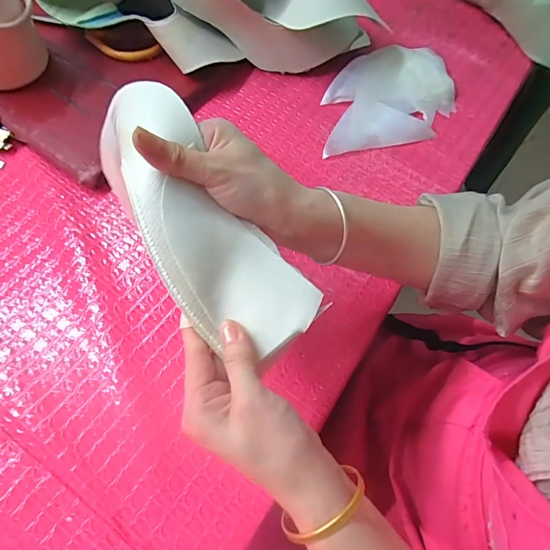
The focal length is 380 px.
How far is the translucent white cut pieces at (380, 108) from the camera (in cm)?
48.2
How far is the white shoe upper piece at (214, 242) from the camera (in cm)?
24.1
